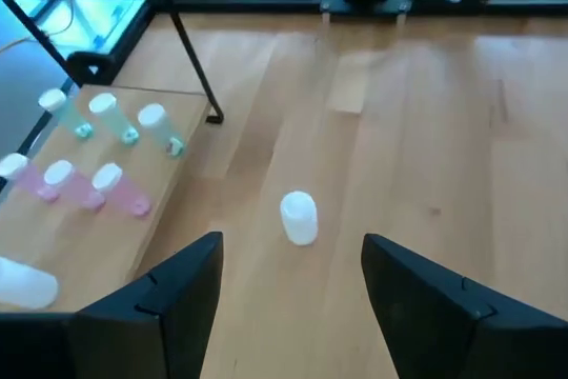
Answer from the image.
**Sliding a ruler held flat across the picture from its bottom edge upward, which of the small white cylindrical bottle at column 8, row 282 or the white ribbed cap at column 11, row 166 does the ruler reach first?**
the small white cylindrical bottle

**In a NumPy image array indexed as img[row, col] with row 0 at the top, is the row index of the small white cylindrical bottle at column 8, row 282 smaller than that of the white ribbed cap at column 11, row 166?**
no

